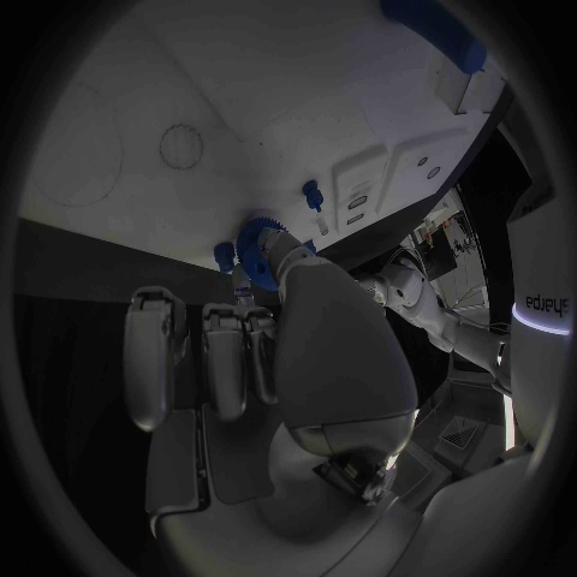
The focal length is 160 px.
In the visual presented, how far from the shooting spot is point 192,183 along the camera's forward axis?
0.08m

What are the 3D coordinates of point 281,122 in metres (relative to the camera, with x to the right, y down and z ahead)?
(-0.001, -0.073, 0.072)

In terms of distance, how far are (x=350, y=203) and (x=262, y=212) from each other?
0.10 metres

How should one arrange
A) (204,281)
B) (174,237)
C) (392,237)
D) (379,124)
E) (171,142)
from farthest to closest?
(392,237)
(204,281)
(174,237)
(379,124)
(171,142)

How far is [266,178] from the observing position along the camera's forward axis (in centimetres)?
10.7

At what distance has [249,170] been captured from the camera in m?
0.09

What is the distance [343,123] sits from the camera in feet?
0.26

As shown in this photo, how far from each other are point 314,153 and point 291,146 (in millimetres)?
20

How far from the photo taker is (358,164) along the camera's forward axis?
10.9 cm

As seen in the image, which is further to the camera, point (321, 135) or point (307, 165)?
point (307, 165)

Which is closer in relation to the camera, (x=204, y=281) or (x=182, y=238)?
(x=182, y=238)

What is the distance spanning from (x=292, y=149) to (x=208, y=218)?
77mm

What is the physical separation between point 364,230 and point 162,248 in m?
0.31

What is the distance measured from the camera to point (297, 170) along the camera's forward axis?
109 millimetres

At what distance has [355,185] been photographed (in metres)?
0.13

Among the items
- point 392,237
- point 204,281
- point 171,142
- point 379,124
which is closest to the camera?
point 171,142

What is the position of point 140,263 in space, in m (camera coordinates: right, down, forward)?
(-0.139, -0.018, 0.119)

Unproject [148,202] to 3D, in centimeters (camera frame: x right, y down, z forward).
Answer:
(-8.6, -4.3, 7.6)

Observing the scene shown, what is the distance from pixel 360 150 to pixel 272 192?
0.256 feet

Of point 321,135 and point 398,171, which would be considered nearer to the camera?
point 321,135

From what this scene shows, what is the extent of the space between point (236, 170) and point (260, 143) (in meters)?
0.02

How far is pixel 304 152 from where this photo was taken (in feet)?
0.32

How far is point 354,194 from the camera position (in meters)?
0.14
